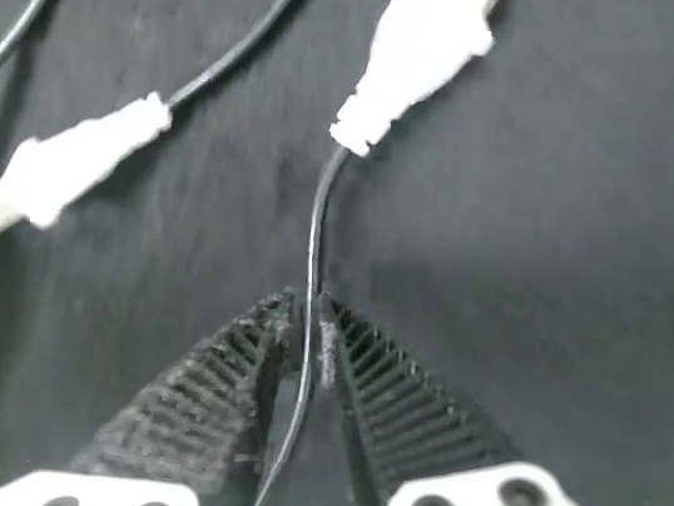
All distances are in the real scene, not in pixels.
The estimated distance from the spot at (650,202) to the spot at (288,392) is 10.1 centimetres.
The direct distance between the spot at (36,451) and the spot at (520,237) works out to 14.5 centimetres.
For the spot at (573,346) versus the spot at (36,451), closer to the camera is the spot at (573,346).
The range from the camera to the spot at (650,202) is 13.3 centimetres.
The camera is separated from the spot at (288,392) by 15.2 centimetres.
The spot at (589,158) lies at a distance from the spot at (74,348) of about 14.1 centimetres.
